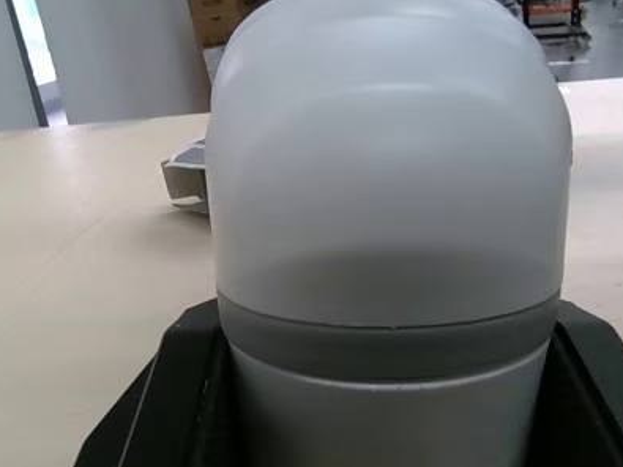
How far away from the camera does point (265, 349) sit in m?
0.068

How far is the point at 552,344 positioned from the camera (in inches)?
2.88

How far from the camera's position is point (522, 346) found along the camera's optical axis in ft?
0.219

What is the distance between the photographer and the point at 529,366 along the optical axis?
0.069 metres

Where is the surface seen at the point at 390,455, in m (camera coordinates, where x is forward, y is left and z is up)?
(0.067, -0.009, -0.025)

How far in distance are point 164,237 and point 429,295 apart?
29.4 cm

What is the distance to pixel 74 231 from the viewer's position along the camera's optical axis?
1.209 feet

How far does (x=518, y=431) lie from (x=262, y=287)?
0.036m

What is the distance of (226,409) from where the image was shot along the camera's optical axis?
0.234 ft

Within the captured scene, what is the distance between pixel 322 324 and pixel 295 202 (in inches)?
0.50

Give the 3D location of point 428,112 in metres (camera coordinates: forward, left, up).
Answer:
(0.062, -0.011, 0.012)

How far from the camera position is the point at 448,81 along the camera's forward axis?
63 mm

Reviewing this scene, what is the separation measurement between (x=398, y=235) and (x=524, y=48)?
1.07 inches

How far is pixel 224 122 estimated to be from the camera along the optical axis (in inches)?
2.77

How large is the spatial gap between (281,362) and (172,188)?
0.304 m

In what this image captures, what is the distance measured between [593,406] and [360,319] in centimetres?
2.7

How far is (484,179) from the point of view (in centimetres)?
6.2

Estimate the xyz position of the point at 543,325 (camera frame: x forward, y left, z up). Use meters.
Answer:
(0.069, -0.026, -0.010)
